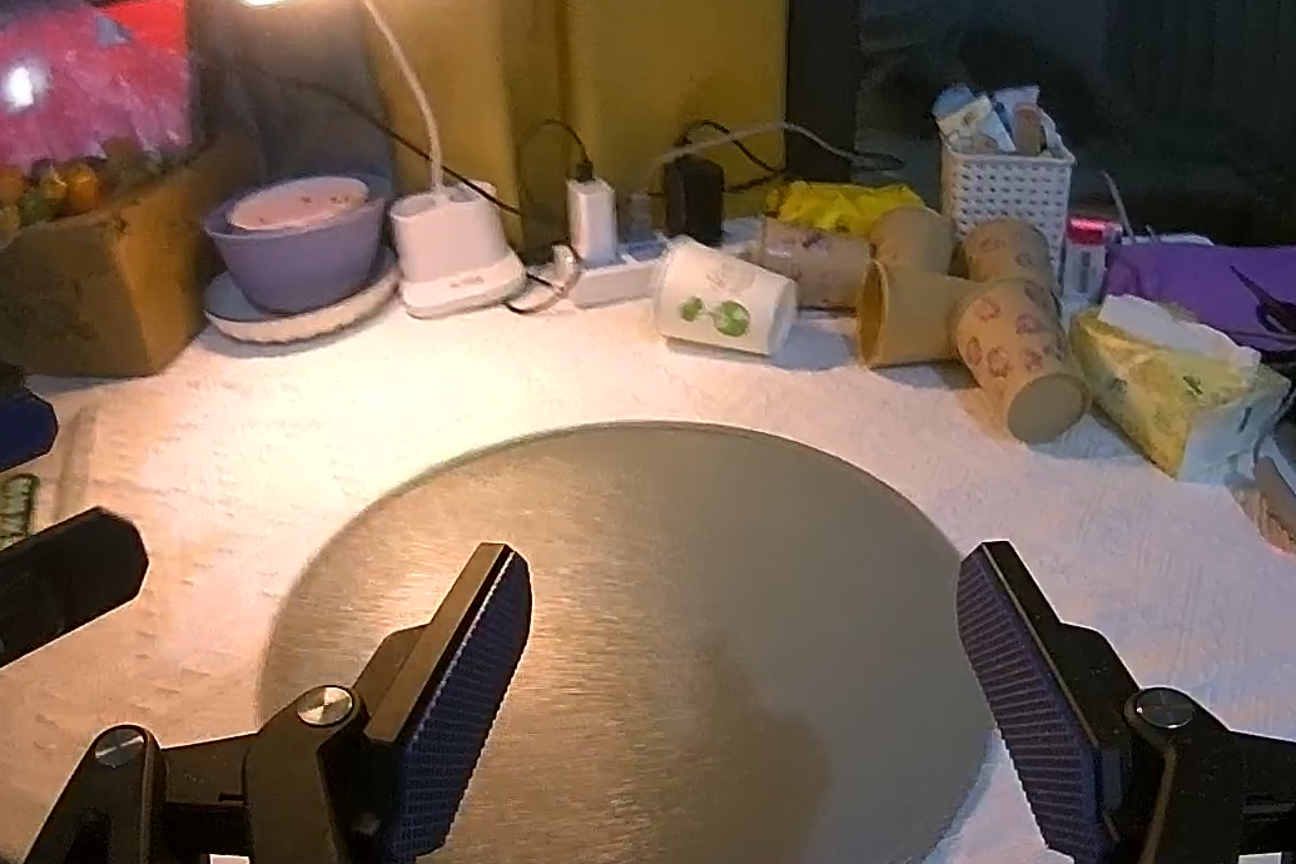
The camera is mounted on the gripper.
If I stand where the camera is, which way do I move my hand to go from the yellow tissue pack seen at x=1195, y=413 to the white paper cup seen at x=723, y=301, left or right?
left
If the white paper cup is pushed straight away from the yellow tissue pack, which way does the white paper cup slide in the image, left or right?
left
